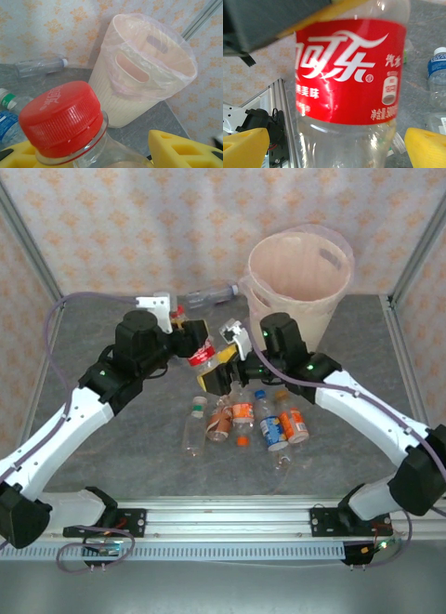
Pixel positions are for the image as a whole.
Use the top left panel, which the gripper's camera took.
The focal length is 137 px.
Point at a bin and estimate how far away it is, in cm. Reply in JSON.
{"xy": [108, 98], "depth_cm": 38.3}
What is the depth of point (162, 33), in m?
0.466
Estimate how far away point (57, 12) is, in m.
0.425
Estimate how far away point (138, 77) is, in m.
0.308
